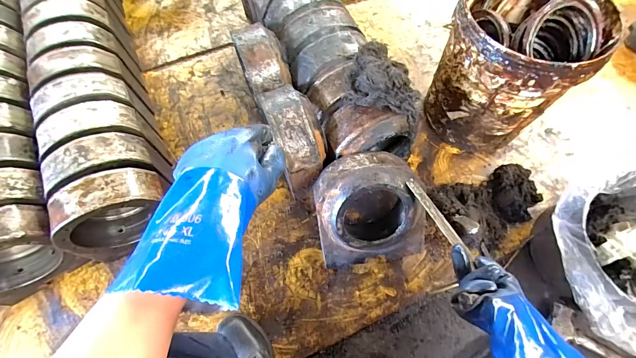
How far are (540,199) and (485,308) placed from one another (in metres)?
0.53

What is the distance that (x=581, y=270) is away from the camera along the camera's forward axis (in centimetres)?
61.9

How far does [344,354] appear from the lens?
27.41 inches

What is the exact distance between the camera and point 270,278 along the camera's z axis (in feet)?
2.53

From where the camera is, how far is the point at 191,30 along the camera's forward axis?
3.626 feet

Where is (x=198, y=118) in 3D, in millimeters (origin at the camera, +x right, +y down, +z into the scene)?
(-368, -186, 971)

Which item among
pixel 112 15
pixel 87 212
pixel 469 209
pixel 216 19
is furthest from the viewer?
pixel 216 19

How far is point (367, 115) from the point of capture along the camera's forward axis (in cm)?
65.8

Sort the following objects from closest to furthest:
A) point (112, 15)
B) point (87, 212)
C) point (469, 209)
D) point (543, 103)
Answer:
point (87, 212) → point (543, 103) → point (469, 209) → point (112, 15)

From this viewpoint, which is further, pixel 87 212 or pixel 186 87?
pixel 186 87

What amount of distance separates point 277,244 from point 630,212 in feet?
2.72

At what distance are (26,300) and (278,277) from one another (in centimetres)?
61.3

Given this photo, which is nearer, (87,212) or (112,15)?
(87,212)

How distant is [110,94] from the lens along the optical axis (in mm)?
760

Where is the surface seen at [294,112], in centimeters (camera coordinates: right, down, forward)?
(-4.9, -14.2, 67.1)

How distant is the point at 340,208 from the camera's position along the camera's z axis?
0.63 meters

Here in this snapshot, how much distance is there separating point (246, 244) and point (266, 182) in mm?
511

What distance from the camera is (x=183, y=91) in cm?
101.2

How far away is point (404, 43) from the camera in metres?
1.05

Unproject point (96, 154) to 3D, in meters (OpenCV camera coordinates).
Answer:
(-0.465, -0.051, 0.665)

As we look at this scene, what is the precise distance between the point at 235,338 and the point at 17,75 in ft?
2.85

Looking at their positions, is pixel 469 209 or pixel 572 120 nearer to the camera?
pixel 469 209

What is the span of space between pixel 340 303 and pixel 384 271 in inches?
5.12
